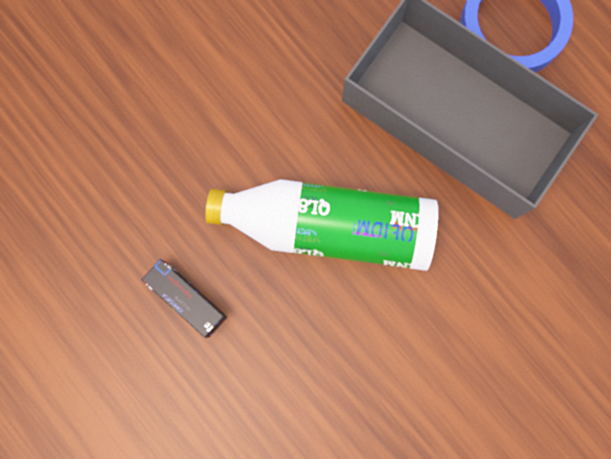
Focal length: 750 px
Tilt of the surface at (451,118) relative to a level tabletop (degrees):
0
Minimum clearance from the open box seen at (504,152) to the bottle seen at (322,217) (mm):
35
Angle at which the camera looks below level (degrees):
82
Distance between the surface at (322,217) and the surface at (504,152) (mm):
192
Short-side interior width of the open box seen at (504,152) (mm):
94
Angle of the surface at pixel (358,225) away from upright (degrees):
82
